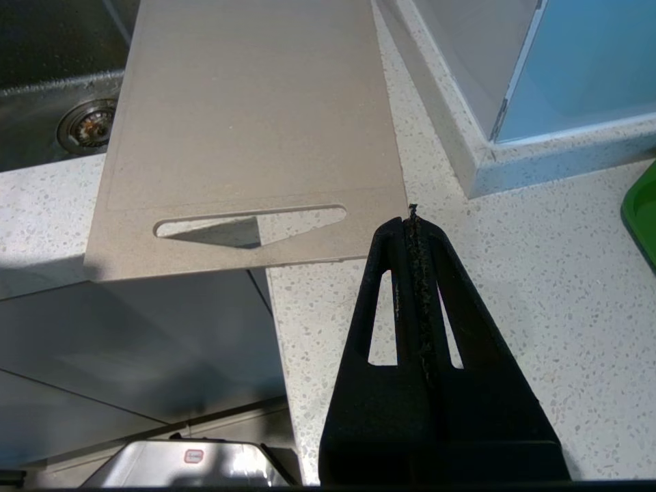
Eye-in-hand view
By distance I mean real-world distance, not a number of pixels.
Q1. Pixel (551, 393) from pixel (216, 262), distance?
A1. roughly 25.5 centimeters

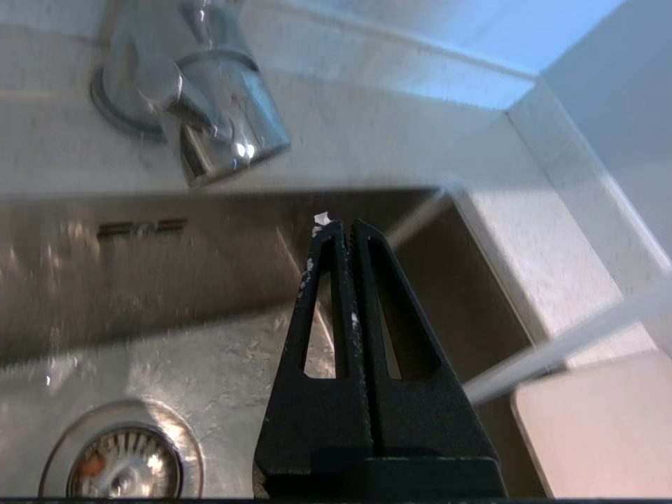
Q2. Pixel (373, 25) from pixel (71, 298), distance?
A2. roughly 30.2 centimeters

